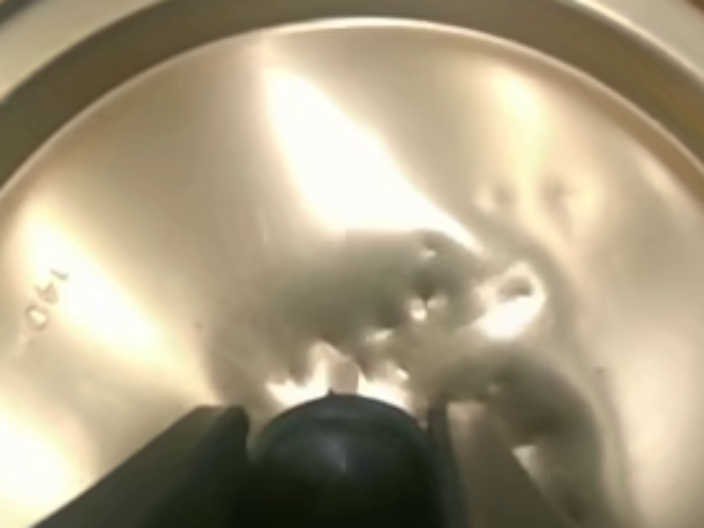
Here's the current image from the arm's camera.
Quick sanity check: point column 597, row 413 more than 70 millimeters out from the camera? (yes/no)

Yes

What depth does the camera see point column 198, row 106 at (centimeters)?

14.9 centimeters

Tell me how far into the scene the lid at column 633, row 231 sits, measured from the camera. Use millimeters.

142 millimeters

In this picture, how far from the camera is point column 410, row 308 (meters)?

0.144 meters

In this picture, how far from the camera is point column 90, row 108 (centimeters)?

15.1 centimeters

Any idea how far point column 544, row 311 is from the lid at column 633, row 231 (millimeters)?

18 millimeters

